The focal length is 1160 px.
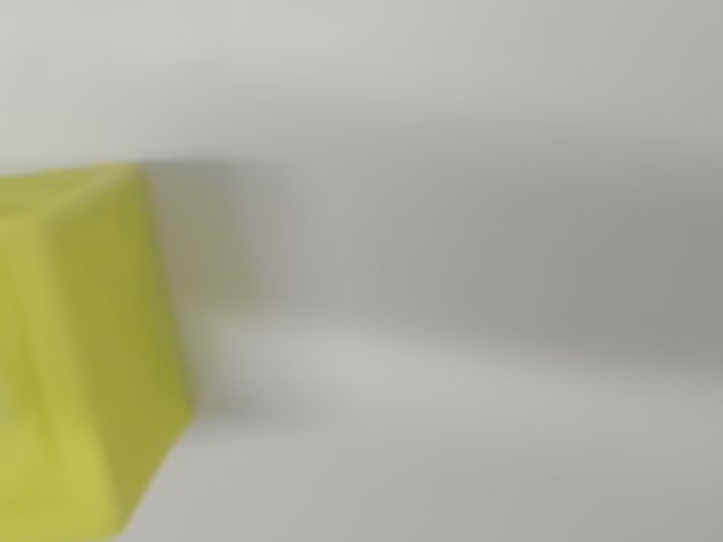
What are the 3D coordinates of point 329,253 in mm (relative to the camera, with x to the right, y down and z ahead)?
(-6, -3, 228)

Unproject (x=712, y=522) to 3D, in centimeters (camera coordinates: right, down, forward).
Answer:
(7.2, 5.2, 23.2)

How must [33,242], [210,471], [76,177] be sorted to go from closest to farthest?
[33,242], [76,177], [210,471]

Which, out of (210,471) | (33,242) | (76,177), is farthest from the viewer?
(210,471)

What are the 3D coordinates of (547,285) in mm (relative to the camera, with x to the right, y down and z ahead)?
(36, 3, 225)

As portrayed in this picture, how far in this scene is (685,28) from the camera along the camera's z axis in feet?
0.697

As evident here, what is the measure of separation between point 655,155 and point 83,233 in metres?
0.104

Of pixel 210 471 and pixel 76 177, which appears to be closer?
pixel 76 177

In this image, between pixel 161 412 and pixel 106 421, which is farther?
pixel 161 412

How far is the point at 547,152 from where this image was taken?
8.66 inches

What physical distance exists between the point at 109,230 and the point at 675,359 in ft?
0.361

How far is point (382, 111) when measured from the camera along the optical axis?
0.222 meters

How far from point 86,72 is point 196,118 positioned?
0.071 ft

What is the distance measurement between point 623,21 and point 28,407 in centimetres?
12.3

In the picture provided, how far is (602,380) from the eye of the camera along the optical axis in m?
0.228

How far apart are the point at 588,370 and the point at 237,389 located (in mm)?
71

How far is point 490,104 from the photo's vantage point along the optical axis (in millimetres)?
219

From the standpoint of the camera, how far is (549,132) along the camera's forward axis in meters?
0.219

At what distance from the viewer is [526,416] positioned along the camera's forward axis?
0.758 ft

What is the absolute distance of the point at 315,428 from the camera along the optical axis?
0.236m

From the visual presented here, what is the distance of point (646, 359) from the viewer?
0.742ft

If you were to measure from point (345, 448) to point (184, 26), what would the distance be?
3.44 inches

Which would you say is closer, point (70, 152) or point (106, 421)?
point (106, 421)
